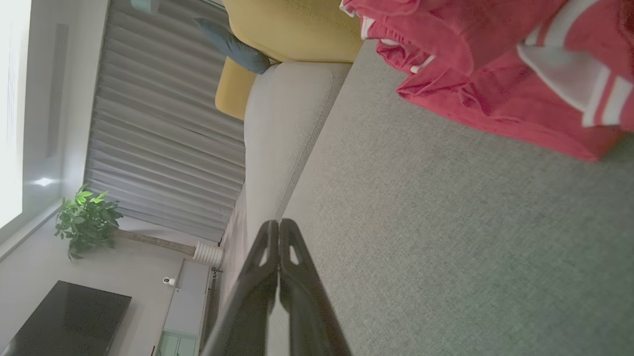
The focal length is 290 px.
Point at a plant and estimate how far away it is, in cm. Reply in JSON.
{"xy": [87, 217], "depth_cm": 328.2}
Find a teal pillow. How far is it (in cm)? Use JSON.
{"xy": [245, 55], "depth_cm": 171.0}
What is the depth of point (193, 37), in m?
3.312
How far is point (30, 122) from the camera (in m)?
2.884
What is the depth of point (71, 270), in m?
3.004
